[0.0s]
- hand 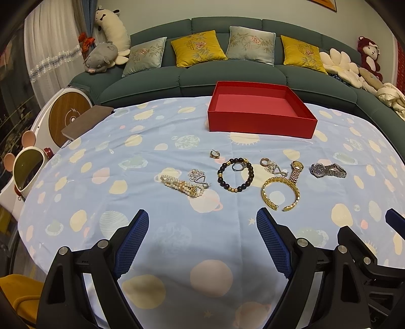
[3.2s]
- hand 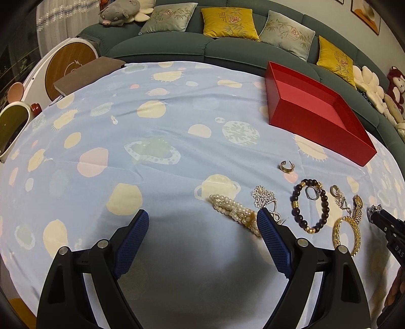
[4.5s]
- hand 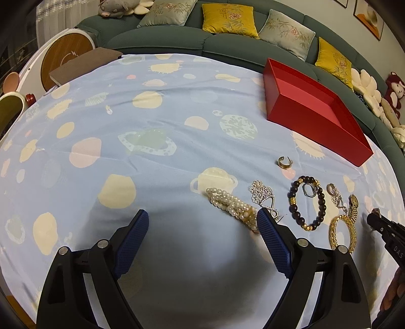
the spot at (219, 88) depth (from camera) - 25.0 cm.
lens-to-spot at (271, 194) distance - 14.8 cm.
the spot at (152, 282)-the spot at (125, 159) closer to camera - The spot at (152, 282).
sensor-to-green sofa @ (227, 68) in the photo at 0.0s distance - 88.4 cm.
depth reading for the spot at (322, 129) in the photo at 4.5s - 18.8 cm.
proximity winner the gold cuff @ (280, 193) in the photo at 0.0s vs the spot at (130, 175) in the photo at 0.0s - The gold cuff @ (280, 193) in the photo at 0.0s.
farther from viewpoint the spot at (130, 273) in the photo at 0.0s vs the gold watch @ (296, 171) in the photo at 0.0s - The gold watch @ (296, 171) in the photo at 0.0s.
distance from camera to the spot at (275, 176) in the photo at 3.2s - 16.6 cm.
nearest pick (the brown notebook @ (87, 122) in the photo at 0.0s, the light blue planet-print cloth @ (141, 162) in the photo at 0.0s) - The light blue planet-print cloth.
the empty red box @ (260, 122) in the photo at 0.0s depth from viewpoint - 29.6 cm.
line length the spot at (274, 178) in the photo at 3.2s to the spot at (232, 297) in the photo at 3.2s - 13.0 cm.
